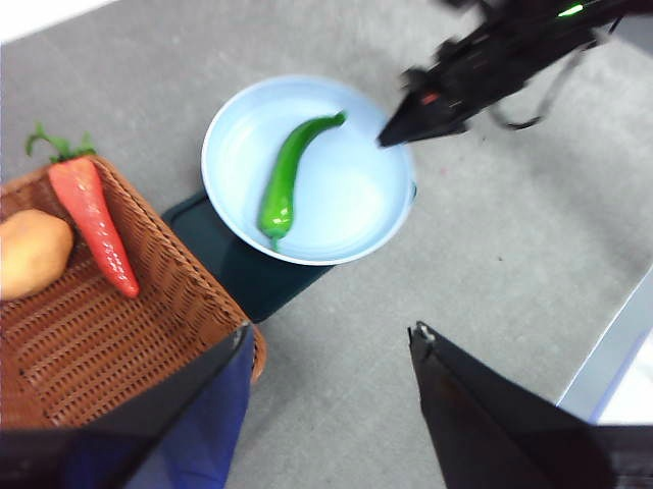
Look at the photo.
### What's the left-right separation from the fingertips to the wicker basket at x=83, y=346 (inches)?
8.7 inches left

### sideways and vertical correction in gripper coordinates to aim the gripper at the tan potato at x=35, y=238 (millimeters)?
258 millimeters left, 64 millimeters down

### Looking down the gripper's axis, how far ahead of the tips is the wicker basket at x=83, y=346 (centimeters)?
23.9 centimeters

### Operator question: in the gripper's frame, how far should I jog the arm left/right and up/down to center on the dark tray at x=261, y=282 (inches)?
2.9 inches left, 5.1 inches down

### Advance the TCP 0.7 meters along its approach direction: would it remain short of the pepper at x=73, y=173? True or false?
false

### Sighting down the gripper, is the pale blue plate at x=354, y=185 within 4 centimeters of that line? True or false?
false

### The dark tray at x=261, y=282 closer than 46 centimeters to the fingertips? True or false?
true

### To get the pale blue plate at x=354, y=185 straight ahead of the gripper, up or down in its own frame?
down

